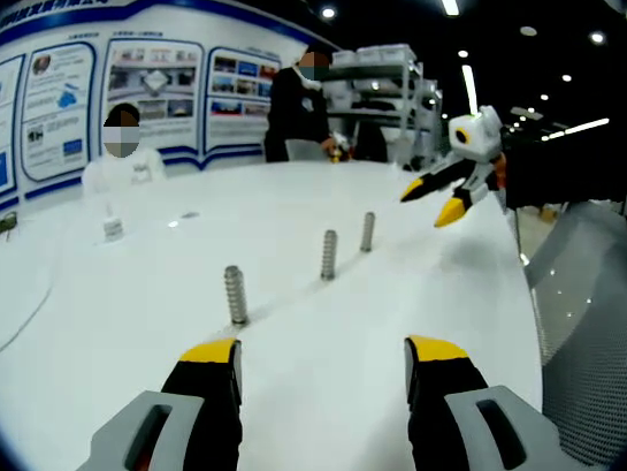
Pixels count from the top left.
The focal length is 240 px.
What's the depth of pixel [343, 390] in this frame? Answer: approximately 14.6 cm
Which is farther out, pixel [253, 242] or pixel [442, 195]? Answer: pixel [442, 195]
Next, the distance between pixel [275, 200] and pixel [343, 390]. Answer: approximately 49.5 cm
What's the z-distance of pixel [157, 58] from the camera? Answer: approximately 132.4 cm
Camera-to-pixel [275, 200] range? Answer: approximately 58.8 cm
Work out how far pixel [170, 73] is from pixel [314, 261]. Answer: approximately 221.9 cm
